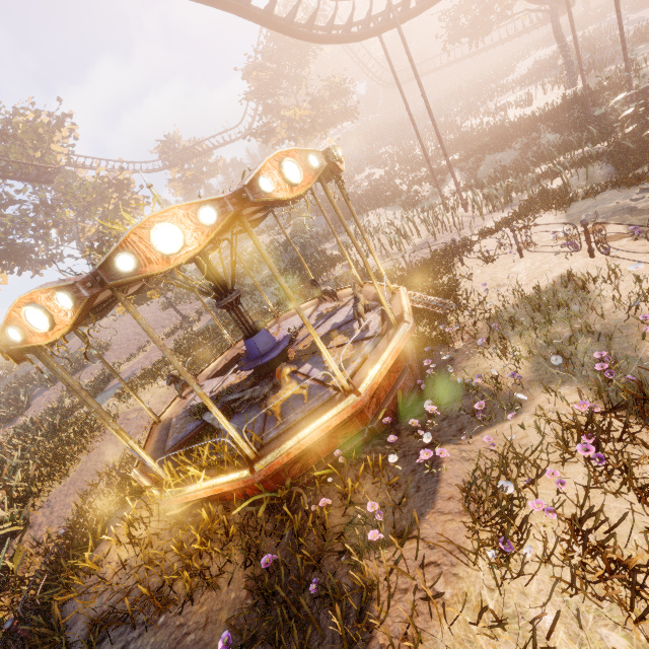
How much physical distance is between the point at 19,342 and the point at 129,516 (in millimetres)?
3823

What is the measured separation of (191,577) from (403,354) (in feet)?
17.8

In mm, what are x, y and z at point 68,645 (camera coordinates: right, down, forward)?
(-3973, 4980, 5035)

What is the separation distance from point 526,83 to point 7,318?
1911 inches

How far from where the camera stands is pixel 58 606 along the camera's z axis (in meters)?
5.93

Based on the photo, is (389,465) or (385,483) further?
(389,465)

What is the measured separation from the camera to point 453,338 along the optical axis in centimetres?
839

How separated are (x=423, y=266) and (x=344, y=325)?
5.80m

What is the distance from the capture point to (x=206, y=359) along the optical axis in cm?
1461

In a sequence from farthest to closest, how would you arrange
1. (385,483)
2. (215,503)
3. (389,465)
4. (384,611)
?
1. (215,503)
2. (389,465)
3. (385,483)
4. (384,611)

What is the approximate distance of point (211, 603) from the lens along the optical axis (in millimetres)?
4738

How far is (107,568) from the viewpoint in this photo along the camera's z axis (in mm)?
5715

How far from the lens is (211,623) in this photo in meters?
4.48

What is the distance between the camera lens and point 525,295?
26.4ft

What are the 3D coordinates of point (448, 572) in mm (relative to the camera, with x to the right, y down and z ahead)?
(1339, 2673, 3498)

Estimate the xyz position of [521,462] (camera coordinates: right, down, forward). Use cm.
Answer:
(256, 180, 421)

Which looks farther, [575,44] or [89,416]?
[575,44]

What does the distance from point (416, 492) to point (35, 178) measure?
3587cm

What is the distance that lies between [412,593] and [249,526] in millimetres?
3047

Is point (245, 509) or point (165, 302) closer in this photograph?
point (245, 509)

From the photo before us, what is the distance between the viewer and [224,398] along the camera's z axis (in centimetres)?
857

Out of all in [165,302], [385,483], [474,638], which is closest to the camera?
[474,638]

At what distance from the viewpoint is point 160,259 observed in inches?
160
